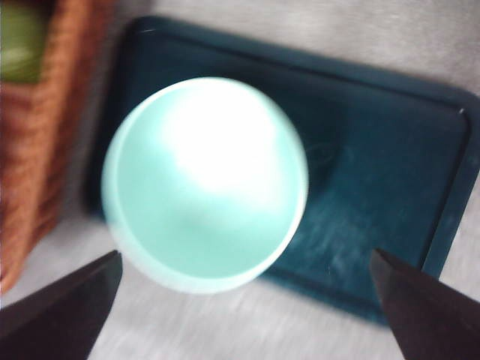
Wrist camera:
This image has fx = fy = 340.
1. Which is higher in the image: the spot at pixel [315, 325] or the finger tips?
The finger tips.
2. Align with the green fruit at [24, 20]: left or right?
Left.
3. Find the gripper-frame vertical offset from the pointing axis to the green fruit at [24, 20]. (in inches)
Up 3.5 inches.
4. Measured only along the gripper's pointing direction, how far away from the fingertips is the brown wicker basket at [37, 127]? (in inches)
4.3 inches.
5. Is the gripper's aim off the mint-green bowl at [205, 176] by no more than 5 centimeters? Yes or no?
Yes.
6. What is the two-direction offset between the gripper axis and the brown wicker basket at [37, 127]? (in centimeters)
Left 13.2 centimeters; up 2.5 centimeters.
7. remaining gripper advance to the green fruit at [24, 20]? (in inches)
5.5 inches.
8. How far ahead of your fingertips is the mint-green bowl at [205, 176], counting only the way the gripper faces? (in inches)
5.0 inches.
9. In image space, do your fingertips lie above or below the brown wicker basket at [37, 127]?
Below.
